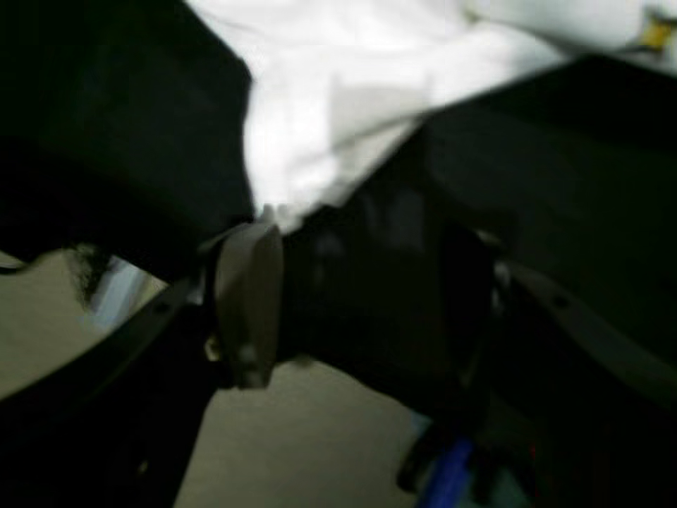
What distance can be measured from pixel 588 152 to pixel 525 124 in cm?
3.4

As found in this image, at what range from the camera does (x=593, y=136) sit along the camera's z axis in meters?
0.167

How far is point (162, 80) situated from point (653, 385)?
0.174m

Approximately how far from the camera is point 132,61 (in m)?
0.151

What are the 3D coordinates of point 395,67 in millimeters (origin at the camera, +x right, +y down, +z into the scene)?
(22, -71, 147)

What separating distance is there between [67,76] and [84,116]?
0.58 inches

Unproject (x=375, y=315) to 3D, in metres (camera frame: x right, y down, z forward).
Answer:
(0.017, 0.028, 0.180)

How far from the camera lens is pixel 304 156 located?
150 millimetres

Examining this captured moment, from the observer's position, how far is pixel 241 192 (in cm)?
16.6

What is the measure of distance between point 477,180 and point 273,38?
100 millimetres

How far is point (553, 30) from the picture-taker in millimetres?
144

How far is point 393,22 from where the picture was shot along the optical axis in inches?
5.74

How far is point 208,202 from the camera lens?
16.6 cm

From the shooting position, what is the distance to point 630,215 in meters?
0.179

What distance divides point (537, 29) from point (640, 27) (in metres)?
0.039

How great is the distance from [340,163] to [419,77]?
44mm

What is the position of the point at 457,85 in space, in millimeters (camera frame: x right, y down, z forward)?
(47, -66, 149)

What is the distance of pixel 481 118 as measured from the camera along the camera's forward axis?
0.161m
